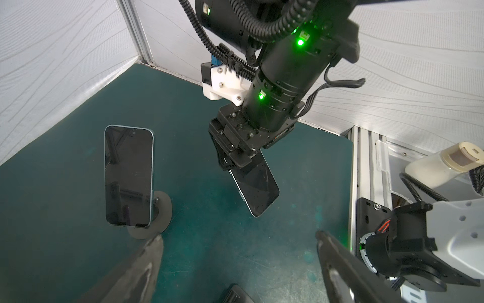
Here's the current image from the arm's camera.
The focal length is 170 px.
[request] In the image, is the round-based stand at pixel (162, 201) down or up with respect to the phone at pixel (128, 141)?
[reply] down
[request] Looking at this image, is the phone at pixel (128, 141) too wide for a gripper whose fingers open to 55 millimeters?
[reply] Yes.
